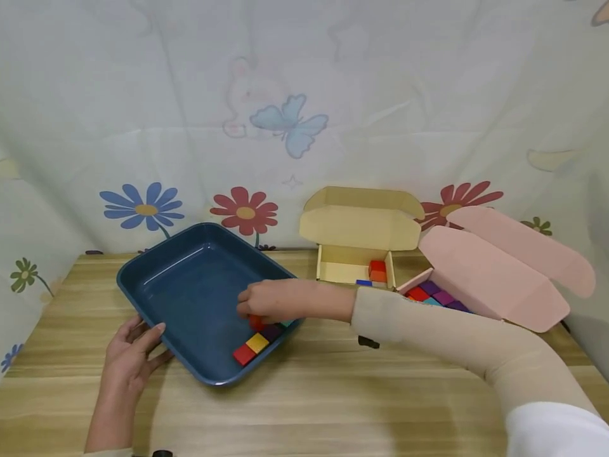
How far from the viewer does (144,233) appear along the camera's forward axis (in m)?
0.68

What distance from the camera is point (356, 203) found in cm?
62.7

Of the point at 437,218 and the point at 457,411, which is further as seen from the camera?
the point at 437,218

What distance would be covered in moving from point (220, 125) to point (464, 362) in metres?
0.49

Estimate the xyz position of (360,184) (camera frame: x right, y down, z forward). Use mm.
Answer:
(107, -92, 606)

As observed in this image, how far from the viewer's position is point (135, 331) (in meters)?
0.52

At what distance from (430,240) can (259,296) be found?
0.37 metres

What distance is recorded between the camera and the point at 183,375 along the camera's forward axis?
19.94 inches

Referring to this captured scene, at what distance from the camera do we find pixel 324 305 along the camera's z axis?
0.41 metres

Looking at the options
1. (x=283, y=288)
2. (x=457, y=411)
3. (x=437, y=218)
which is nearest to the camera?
(x=283, y=288)

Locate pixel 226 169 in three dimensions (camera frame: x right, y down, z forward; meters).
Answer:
(-0.148, -0.124, 0.584)

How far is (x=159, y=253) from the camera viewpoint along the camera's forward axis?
64.5 cm

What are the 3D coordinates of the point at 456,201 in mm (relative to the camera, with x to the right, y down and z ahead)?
(302, -59, 653)

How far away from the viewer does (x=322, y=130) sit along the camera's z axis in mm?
518

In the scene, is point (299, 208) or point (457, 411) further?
point (299, 208)

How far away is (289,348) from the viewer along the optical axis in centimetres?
55.6

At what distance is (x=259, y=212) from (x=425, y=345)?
423 millimetres

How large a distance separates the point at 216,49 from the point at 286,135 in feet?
0.56

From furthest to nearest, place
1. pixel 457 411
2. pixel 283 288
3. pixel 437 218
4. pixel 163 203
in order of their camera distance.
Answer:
1. pixel 437 218
2. pixel 163 203
3. pixel 457 411
4. pixel 283 288

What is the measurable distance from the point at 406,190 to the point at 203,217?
0.43 meters

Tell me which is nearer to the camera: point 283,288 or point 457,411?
point 283,288

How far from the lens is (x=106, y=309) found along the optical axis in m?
0.60

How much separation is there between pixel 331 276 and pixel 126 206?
18.01 inches
